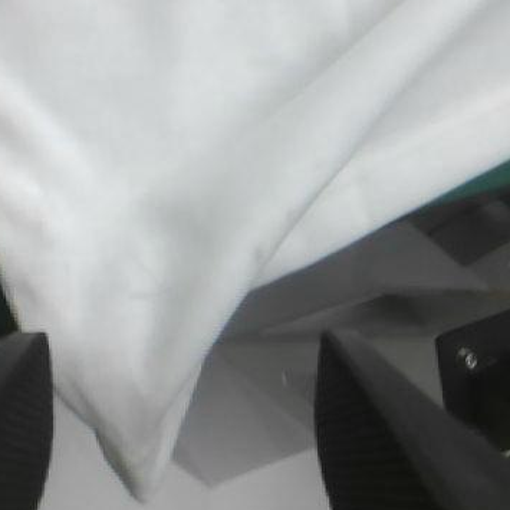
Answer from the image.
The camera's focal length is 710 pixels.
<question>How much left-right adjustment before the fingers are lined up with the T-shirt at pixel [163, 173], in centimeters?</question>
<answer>Left 0.7 cm.</answer>
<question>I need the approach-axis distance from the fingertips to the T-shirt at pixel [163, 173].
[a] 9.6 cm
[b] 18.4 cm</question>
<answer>[a] 9.6 cm</answer>
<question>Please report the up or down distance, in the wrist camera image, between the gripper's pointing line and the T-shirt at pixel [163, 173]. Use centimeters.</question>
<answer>Up 0.4 cm.</answer>
